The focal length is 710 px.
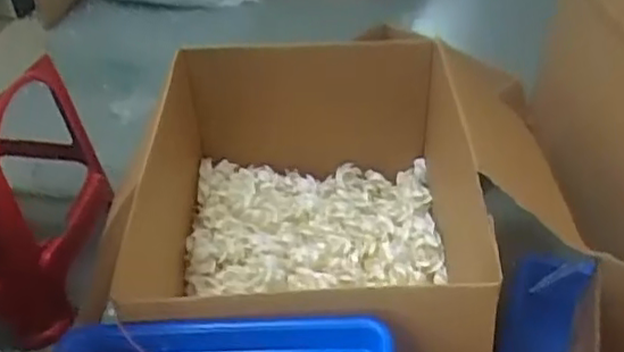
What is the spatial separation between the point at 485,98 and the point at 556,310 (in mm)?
487

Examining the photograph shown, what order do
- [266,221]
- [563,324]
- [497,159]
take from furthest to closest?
[497,159]
[266,221]
[563,324]

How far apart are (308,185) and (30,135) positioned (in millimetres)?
542

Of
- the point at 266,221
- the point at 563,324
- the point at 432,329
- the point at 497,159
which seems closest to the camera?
the point at 432,329

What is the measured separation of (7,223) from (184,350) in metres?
0.453

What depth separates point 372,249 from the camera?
1.146 m

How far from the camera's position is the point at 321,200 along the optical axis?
1229 millimetres

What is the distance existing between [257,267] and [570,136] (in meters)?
0.710

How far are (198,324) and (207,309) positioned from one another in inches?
0.69

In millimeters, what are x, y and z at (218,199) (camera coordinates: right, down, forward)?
(-155, 39, 1183)

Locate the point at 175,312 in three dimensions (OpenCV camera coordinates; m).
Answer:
(-0.139, 0.140, 0.727)

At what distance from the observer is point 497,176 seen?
4.986 feet

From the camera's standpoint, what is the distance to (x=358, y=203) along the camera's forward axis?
1.236 metres

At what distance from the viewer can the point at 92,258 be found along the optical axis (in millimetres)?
1176

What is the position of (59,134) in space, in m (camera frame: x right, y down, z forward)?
(-0.465, -0.076, 1.325)

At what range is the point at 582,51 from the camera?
4.256 ft

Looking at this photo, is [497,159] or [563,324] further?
[497,159]

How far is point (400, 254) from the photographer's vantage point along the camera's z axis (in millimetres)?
1135

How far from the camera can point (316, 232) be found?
1187 millimetres

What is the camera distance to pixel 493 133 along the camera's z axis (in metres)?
1.443

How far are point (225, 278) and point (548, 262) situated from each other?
1.652ft

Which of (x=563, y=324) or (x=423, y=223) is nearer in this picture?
(x=563, y=324)

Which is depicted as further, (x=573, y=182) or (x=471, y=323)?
(x=573, y=182)
